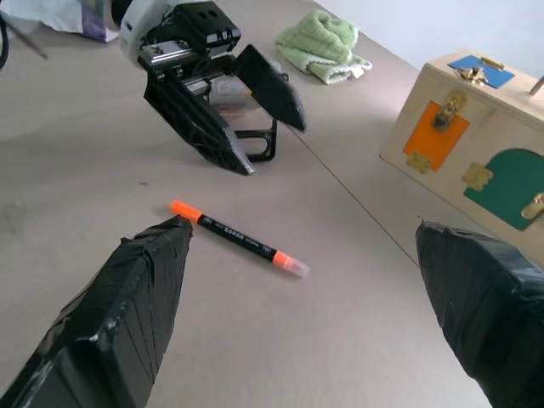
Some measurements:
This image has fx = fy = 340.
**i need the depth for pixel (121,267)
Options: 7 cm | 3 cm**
7 cm

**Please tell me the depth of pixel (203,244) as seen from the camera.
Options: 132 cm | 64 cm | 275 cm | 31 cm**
31 cm

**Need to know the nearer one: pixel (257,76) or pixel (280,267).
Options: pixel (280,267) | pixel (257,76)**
pixel (257,76)

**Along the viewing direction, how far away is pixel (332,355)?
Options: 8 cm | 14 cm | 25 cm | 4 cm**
25 cm

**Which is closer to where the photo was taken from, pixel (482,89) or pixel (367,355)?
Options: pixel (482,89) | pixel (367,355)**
pixel (367,355)

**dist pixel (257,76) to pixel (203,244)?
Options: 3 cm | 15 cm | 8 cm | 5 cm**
15 cm

